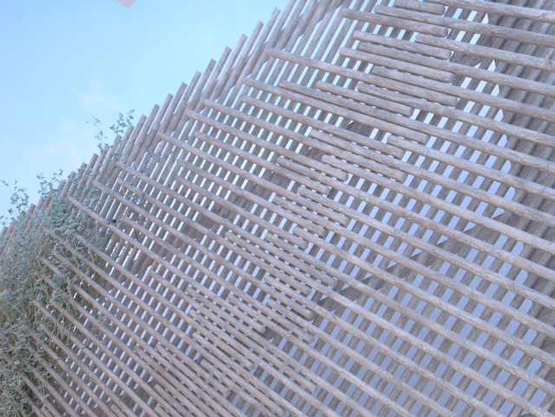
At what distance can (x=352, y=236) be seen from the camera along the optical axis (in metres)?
3.09

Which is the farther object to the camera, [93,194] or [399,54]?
[93,194]

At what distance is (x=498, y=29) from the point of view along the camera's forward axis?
10.2ft

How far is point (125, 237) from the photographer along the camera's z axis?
4.22 m

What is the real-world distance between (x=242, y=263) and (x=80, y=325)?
3.83ft

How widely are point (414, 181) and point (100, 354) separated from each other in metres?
1.99

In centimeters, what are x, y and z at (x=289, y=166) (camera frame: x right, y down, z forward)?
(6, -17, 356)

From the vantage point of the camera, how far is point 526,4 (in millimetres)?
3208

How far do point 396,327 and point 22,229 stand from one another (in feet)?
10.0

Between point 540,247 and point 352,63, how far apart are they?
4.87ft

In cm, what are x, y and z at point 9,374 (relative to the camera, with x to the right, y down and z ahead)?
(-167, 96, 451)

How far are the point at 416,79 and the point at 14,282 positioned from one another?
2864mm

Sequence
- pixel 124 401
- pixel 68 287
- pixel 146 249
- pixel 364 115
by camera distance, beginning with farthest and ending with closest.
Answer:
1. pixel 68 287
2. pixel 146 249
3. pixel 124 401
4. pixel 364 115

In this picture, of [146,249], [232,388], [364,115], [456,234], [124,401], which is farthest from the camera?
[146,249]

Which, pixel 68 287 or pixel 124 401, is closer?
pixel 124 401

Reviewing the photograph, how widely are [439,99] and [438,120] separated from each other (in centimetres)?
8

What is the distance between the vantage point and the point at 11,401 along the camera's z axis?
416cm

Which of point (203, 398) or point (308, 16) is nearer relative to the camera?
point (203, 398)

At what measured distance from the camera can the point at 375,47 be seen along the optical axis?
11.6 ft

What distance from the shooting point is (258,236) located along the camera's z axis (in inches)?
142

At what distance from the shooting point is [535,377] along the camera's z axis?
2.25 meters

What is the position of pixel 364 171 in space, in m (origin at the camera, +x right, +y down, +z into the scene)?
(0.35, -0.14, 3.23)

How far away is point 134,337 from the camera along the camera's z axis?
378 centimetres
